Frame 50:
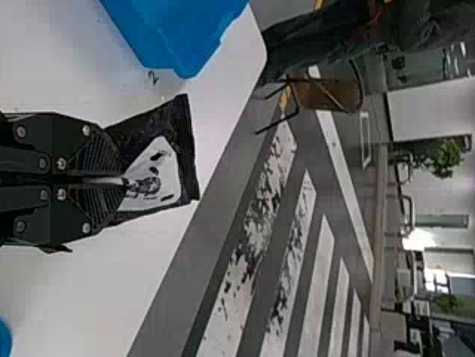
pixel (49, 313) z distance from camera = 0.31 m
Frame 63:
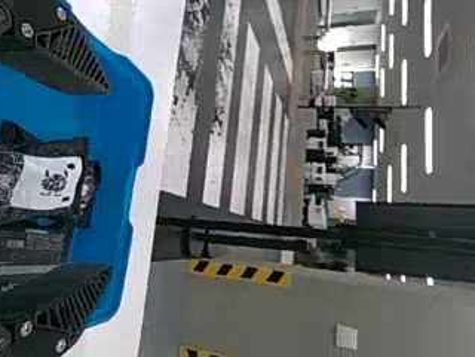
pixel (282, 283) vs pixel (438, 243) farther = pixel (282, 283)
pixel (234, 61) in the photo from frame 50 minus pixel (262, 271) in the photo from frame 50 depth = -1.71 m
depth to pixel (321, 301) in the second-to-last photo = 3.52 m
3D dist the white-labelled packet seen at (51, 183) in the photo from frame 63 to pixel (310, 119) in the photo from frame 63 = 7.37 m
